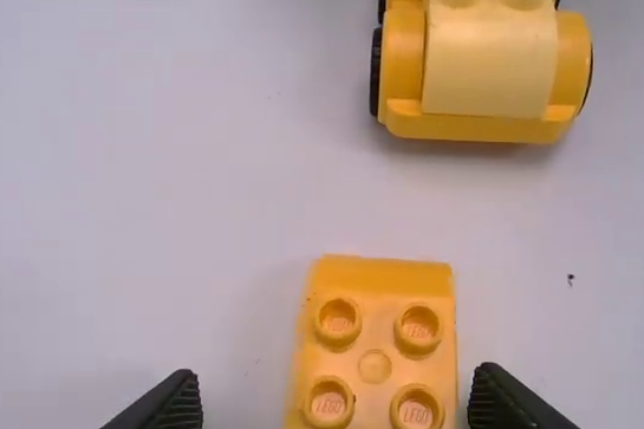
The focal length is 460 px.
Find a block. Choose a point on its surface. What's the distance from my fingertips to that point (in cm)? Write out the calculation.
Where the fingertips would meet: at (336, 391), depth ~ 9.5 cm
Block: at (375, 378), depth ~ 8.8 cm
Ahead = object depth - fingertip depth = 8.8 - 9.5 = -0.7 cm
Right of the fingertips ~ 0.7 cm
Down from the fingertips ~ -0.5 cm
Straight-line distance = sqrt(ahead**2 + right**2 + down**2) = sqrt((-0.7)**2 + 0.7**2 + (-0.5)**2) = 1.1 cm
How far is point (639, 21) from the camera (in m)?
0.173
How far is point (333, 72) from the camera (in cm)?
16.7
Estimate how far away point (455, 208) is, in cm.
13.3
